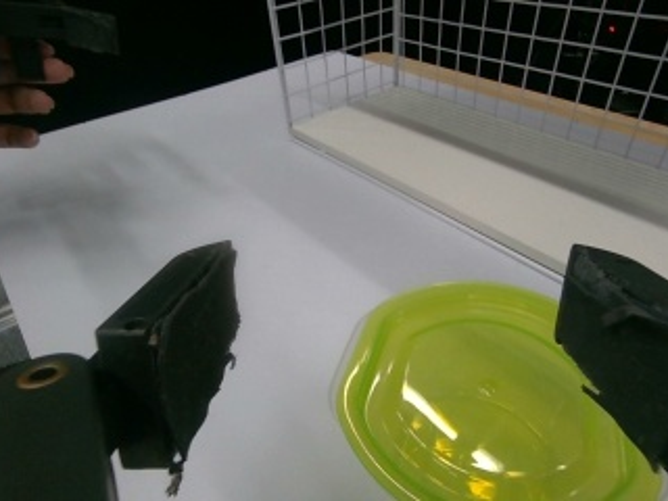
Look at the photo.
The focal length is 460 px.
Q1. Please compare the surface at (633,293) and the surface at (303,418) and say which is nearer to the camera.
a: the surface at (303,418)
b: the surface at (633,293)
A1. b

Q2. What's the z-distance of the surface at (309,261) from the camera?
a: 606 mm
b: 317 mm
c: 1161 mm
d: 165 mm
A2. b

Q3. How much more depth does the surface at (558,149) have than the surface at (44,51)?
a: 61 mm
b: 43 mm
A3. a

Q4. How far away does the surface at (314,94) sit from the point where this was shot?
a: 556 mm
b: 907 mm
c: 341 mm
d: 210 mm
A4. a

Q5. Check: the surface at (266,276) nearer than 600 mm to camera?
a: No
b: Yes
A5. b

